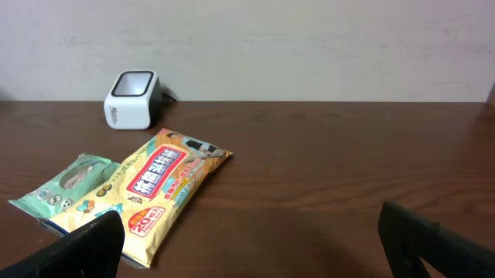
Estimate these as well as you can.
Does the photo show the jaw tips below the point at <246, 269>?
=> No.
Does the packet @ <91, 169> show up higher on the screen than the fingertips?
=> Yes.
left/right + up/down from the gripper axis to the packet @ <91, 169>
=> Move the gripper 8.0 in to the left and 4.1 in down.
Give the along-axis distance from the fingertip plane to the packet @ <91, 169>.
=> The packet @ <91, 169>: 8.2 in.
